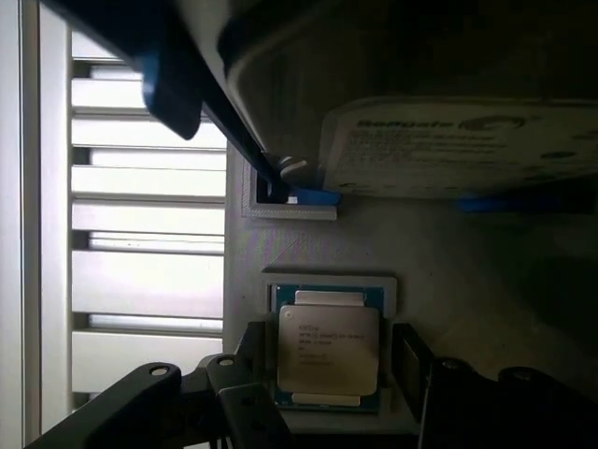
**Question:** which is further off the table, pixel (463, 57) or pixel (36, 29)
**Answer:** pixel (463, 57)

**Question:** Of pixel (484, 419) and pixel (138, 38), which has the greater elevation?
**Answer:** pixel (138, 38)

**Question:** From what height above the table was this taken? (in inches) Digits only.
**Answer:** 6.5

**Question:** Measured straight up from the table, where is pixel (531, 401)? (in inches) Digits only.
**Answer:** 3.0

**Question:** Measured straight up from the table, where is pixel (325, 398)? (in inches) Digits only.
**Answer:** 0.7

